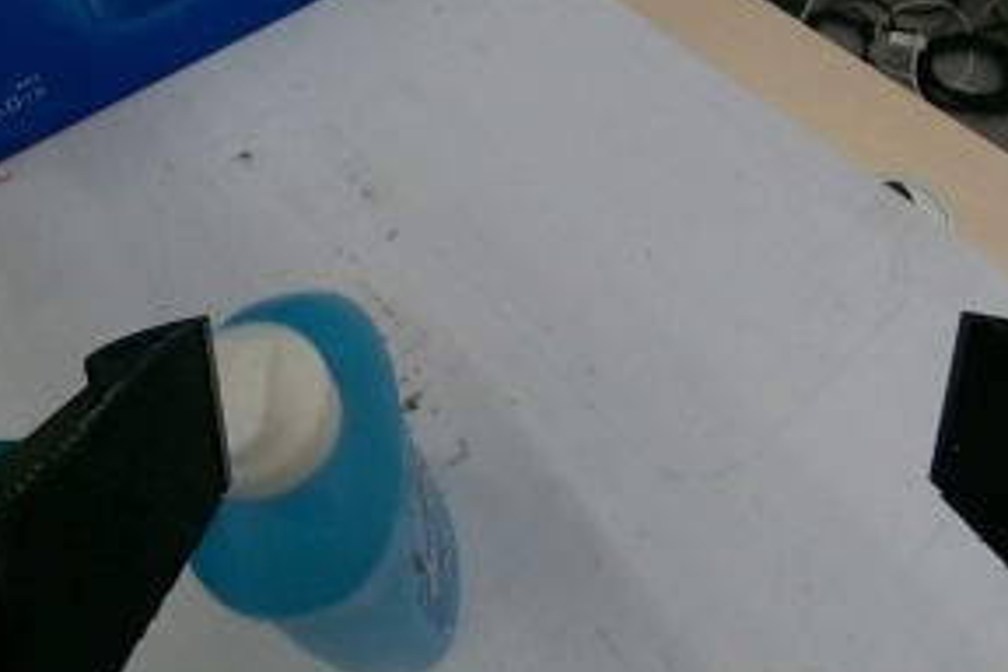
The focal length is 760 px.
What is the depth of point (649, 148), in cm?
41.4
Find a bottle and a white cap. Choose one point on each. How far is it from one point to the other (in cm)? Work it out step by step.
Bottle: at (323, 554), depth ≈ 15.8 cm
White cap: at (278, 390), depth ≈ 14.3 cm
Difference across the image ≈ 3.6 cm
Depth difference = 15.8 − 14.3 = 1.5 cm
Distance = √(difference across the image² + depth difference²) = √(3.6² + 1.5²) = 3.9 cm
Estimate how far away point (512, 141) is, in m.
0.419
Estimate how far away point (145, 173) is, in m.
0.418
